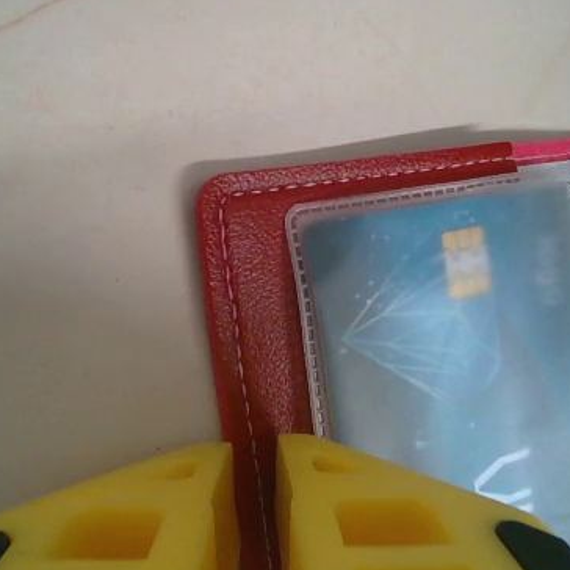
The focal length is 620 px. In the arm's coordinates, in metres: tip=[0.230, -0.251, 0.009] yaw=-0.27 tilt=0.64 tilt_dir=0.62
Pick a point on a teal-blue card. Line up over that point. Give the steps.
Teal-blue card: pixel (445, 313)
Where the gripper would land: (252, 463)
Gap right in the image ≈ 0.032 m
Gap up in the image ≈ 0.022 m
Image right, in the arm's axes = (cos(yaw), sin(yaw)) = (cos(-0.27), sin(-0.27)) = (0.964, -0.267)
Image up, in the arm's axes = (-sin(yaw), cos(yaw)) = (0.267, 0.964)
Move = gap right * image right + gap up * image up = 0.032 * (0.964, -0.267) + 0.022 * (0.267, 0.964) = (0.037, 0.013) m
Target = tip + move = (0.230, -0.251) + (0.037, 0.013) = (0.267, -0.238) m
Length of the move = sqrt(0.037^2 + 0.013^2) = 0.039 m
Lined up already (within 0.02 m)? 0.039 >= 0.02, so no
